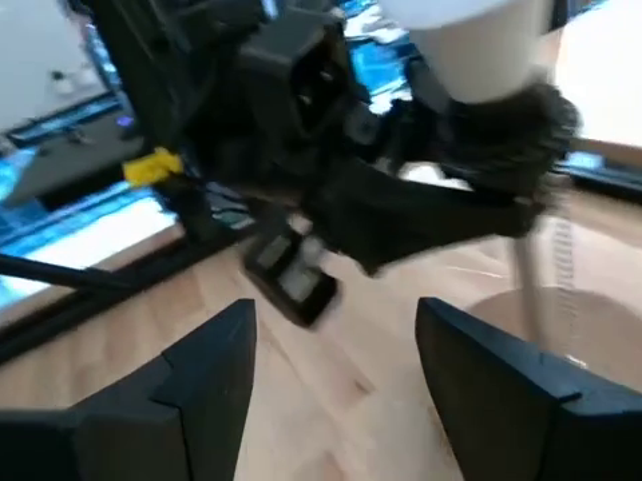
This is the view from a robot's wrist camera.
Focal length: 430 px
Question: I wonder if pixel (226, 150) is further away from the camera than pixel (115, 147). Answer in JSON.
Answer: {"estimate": false}

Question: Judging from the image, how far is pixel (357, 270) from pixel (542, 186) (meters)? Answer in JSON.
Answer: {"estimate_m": 0.318}

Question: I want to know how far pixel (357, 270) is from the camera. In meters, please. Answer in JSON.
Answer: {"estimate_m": 0.488}

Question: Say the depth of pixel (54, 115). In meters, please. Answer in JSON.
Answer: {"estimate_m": 2.434}

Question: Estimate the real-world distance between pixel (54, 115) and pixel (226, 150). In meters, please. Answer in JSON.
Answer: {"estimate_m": 2.700}

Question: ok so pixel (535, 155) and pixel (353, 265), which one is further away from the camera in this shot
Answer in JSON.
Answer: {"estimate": "pixel (353, 265)"}

